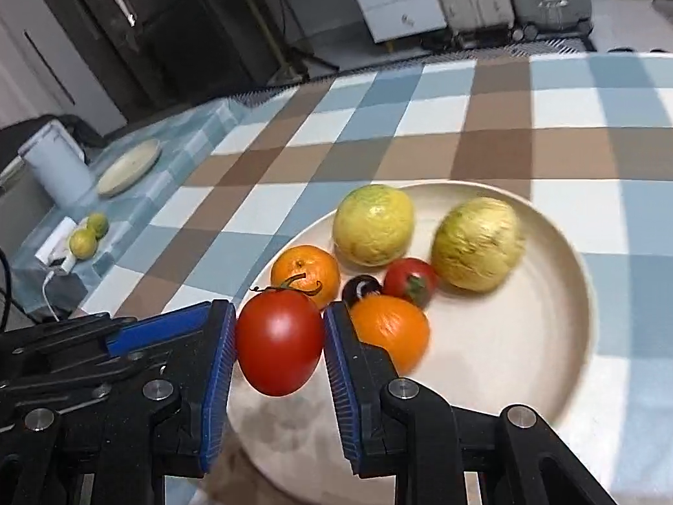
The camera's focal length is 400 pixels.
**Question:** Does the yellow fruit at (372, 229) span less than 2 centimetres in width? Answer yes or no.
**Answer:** no

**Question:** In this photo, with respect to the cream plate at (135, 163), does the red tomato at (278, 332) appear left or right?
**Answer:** right

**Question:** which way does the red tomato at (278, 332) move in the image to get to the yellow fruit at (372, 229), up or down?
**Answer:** up

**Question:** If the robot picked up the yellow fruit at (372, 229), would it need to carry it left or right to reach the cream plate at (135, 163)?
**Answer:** left

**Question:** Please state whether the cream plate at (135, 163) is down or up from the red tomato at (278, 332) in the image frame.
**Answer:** up

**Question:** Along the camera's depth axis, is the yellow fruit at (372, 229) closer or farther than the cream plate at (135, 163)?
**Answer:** closer

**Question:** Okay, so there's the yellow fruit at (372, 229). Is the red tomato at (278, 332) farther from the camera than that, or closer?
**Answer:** closer

